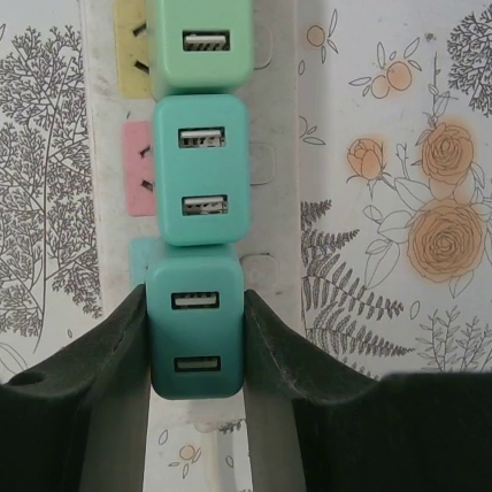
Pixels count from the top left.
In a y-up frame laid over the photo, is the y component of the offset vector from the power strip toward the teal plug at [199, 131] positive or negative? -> positive
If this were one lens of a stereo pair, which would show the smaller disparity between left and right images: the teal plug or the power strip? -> the power strip
